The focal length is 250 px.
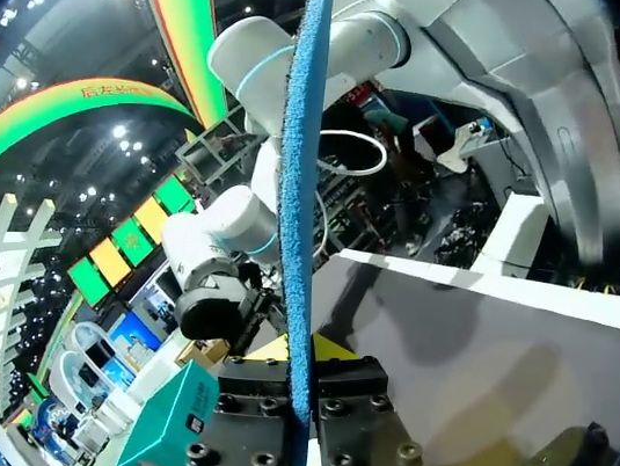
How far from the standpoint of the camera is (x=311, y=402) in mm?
70

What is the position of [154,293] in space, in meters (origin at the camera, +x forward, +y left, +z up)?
(5.263, 4.004, -1.506)

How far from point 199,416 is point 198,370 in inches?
7.59

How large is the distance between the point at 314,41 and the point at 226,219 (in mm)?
394

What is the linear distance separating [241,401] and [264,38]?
368 millimetres

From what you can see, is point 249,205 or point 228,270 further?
point 249,205

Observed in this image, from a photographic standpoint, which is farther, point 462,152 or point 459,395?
point 462,152

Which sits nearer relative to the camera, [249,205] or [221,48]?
[221,48]

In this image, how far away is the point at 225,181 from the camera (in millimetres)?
2243

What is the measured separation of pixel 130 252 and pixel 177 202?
6.243ft

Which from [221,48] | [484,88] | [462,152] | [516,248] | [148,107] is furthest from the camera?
[148,107]

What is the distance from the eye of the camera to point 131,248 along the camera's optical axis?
5257mm

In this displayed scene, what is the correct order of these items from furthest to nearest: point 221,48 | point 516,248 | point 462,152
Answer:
point 462,152 > point 516,248 > point 221,48

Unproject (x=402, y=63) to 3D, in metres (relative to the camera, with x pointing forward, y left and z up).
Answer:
(0.359, -0.172, 0.324)

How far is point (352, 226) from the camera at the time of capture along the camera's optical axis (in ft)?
8.90

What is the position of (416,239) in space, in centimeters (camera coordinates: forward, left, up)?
(216.4, -100.3, -5.2)

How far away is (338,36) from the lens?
0.902ft

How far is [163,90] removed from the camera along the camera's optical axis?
12.462 feet

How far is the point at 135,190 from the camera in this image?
5.22 meters

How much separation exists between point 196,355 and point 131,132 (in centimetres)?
468.0

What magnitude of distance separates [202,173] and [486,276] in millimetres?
2343

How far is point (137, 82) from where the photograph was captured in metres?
3.19

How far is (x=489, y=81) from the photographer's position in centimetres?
27.9
